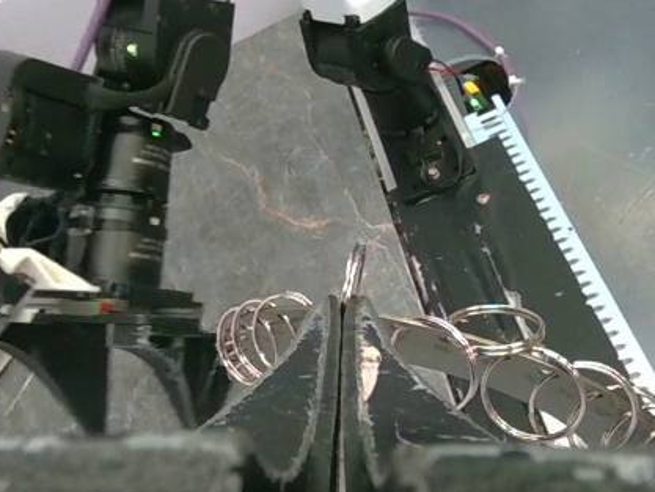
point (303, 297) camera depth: 58.0 cm
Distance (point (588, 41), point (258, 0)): 42.0 cm
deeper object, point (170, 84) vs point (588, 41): point (588, 41)
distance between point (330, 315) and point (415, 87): 47.6 cm
